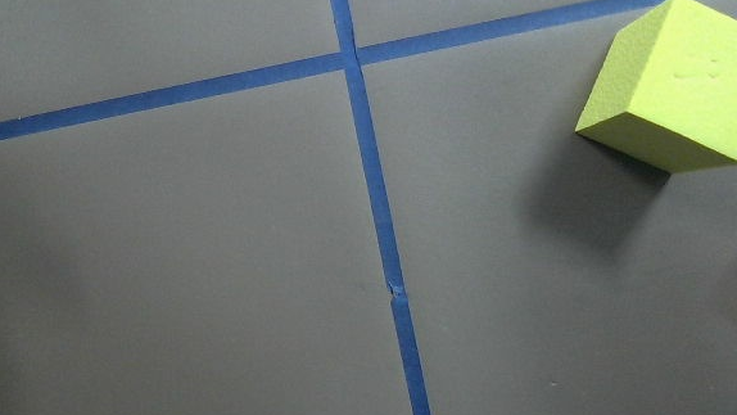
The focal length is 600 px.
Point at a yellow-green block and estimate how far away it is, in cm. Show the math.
Position in the image: (661, 105)
Opposite edges: (648, 163), (713, 9)
Apparent span = √((713 − 648)² + (163 − 9)²) = 167 px
Physical span ≈ 8.1 cm
Depth = focal length × physical span ÷ apparent span = 600 × 8.1 ÷ 167 = 29.1 cm
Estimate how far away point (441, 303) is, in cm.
34.0
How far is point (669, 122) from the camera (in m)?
0.28
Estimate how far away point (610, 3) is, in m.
0.33
